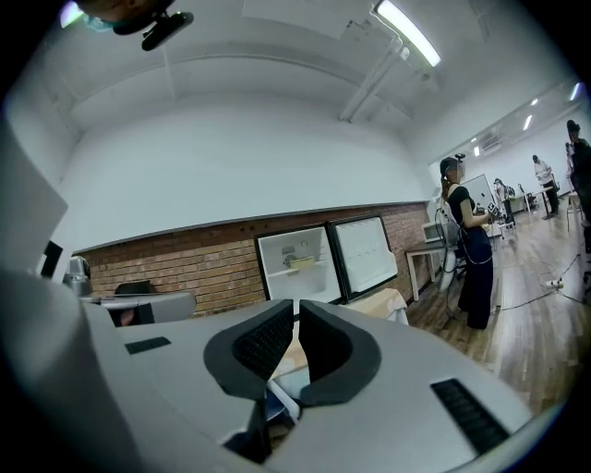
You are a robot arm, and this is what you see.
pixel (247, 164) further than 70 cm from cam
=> yes
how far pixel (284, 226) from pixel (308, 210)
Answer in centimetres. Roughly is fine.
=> approx 25 cm
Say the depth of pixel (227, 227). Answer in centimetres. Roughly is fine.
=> Its depth is about 106 cm.
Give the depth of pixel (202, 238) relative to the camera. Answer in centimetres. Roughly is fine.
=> About 98 cm from the camera.
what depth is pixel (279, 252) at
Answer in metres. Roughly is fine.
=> 0.93 m or so.
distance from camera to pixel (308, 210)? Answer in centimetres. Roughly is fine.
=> Depth: 118 cm.
